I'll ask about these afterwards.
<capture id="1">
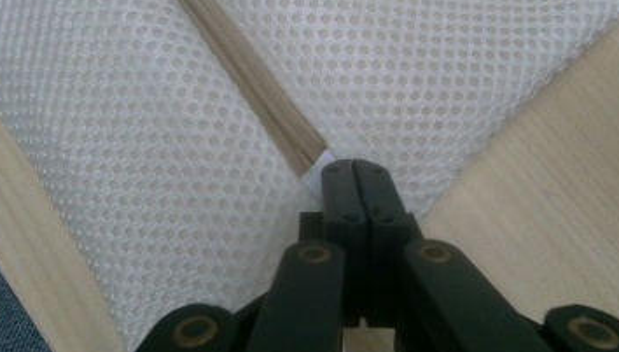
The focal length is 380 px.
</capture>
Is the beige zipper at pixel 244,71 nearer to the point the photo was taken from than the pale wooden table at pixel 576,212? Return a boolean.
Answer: true
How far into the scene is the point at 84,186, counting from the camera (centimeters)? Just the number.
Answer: 9.6
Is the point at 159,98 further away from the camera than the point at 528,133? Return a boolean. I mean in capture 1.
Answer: false
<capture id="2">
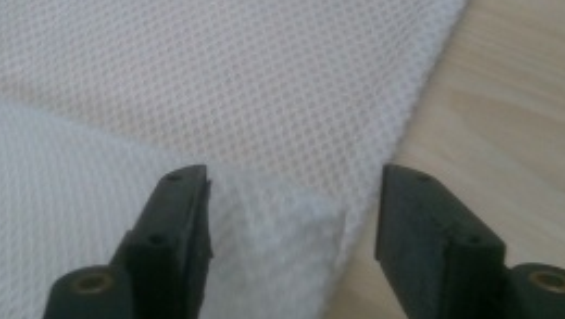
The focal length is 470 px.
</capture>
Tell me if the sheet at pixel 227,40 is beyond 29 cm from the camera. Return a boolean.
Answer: false
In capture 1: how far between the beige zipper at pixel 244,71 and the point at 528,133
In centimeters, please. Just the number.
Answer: 9.0
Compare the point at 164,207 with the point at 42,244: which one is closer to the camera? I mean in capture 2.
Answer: point at 164,207
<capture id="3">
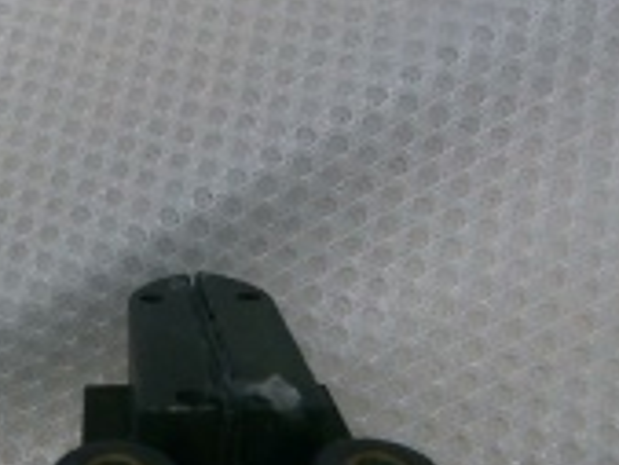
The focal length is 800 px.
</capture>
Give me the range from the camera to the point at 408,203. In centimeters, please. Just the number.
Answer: 14.8
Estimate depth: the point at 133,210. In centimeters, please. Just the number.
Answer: 14.4
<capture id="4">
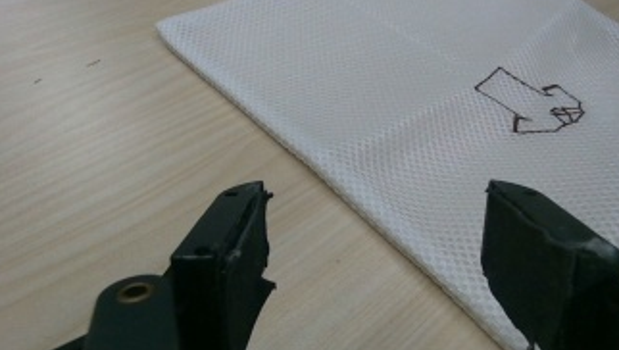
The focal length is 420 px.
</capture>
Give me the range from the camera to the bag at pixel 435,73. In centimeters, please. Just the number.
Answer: 28.3
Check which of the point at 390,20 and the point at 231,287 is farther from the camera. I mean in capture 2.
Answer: point at 390,20
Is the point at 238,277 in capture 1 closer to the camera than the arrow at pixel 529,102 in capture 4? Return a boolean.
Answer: true
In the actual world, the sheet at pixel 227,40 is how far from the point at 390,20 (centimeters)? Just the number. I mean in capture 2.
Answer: 6.4
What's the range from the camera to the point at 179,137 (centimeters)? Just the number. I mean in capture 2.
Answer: 18.0
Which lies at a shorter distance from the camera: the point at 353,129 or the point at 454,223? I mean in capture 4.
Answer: point at 454,223
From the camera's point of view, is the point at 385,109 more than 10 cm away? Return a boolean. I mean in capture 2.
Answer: true
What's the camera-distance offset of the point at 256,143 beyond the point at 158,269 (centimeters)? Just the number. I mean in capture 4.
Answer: 5.3
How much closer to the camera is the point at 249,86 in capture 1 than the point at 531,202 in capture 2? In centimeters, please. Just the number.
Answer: 6.6
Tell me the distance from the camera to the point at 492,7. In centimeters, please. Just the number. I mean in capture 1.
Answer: 9.9
